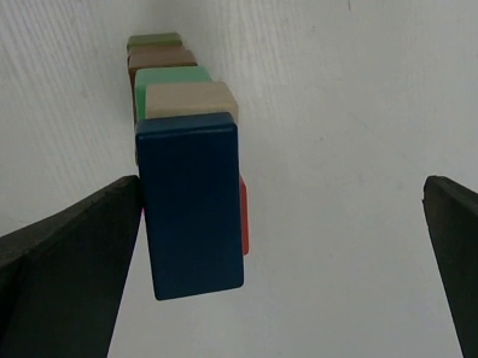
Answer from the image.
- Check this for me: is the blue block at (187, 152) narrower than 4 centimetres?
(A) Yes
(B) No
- (A) Yes
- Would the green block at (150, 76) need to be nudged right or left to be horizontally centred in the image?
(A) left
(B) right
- (B) right
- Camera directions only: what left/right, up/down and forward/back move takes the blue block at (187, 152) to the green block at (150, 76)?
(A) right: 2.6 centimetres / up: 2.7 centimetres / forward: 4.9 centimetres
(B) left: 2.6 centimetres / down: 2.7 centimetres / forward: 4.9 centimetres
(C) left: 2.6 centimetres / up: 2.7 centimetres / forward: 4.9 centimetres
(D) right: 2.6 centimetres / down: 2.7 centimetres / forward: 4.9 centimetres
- (C) left: 2.6 centimetres / up: 2.7 centimetres / forward: 4.9 centimetres
